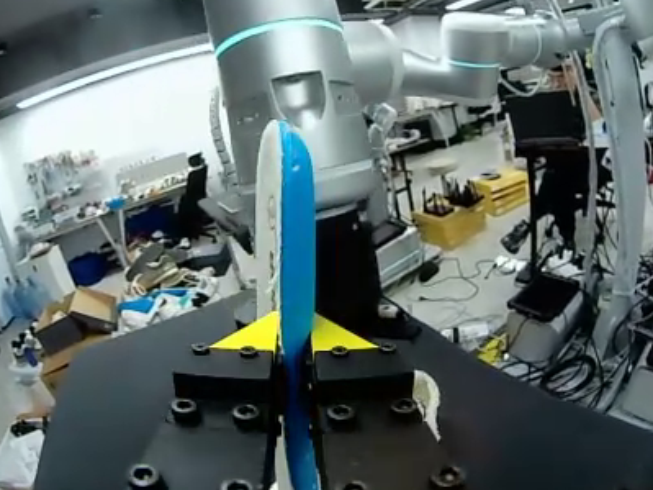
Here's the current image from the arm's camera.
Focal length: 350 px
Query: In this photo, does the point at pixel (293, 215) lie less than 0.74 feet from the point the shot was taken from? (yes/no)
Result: yes
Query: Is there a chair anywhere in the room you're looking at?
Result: Yes, there is.
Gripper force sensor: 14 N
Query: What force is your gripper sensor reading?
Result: My gripper force sensor reads 14 N.
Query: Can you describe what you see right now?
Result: I see a blue and white rounded object upright between black jaws with yellow triangular pieces, with a silver robot arm behind it in a cluttered workshop.
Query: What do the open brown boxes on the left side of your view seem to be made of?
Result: They seem to be made of cardboard.
